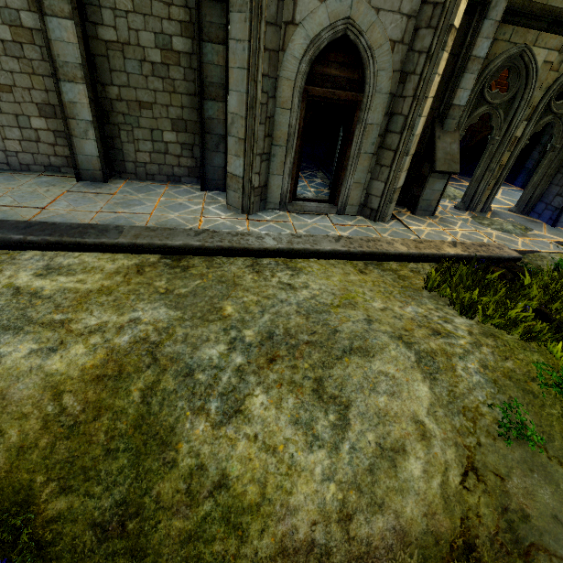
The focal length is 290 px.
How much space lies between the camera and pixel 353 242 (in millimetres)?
6573

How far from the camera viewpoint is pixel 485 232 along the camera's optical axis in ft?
27.1

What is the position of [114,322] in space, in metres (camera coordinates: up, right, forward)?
(-0.59, -2.37, 4.18)

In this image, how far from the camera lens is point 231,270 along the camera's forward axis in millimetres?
5480

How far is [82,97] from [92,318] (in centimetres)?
600

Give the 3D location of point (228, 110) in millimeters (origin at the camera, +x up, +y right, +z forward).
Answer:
(3648, -1129, 6299)

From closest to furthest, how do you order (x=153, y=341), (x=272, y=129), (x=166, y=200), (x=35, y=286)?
(x=153, y=341) → (x=35, y=286) → (x=272, y=129) → (x=166, y=200)

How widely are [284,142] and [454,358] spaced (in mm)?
5740

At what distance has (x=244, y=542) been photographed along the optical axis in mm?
2967

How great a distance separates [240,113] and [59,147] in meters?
5.43

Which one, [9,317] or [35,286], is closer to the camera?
[9,317]

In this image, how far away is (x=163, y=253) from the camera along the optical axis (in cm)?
572

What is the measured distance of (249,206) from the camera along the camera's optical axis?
24.0 feet

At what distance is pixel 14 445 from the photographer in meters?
3.08

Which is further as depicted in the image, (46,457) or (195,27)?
(195,27)

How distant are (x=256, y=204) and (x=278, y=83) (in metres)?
2.60

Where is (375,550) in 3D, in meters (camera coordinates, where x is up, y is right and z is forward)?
(-2.54, 0.89, 2.73)

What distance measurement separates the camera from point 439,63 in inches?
243

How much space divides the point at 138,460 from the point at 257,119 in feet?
20.5

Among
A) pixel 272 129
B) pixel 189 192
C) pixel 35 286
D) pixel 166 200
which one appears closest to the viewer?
pixel 35 286

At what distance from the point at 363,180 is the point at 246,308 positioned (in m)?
5.17

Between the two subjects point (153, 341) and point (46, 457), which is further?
point (153, 341)

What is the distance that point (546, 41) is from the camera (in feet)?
24.0
